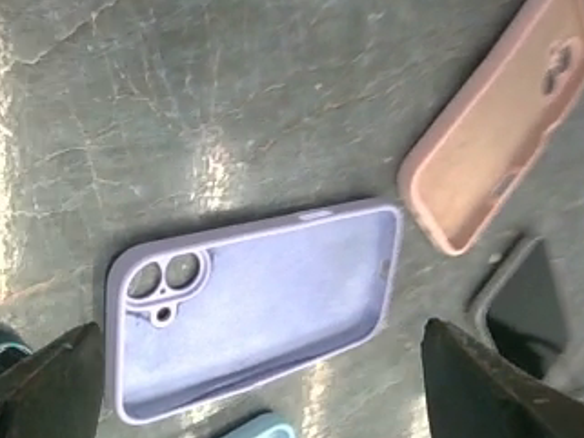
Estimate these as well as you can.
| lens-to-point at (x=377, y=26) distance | 31 centimetres |
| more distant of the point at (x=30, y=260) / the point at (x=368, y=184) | the point at (x=368, y=184) |
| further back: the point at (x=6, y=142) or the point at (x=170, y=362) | the point at (x=170, y=362) |
